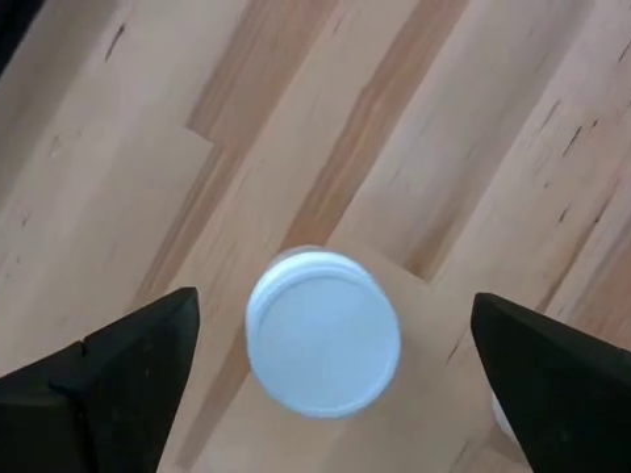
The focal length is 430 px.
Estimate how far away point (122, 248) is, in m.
0.164
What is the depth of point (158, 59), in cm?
16.3
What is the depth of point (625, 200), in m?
0.170
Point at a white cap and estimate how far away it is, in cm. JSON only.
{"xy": [322, 334], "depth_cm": 9.7}
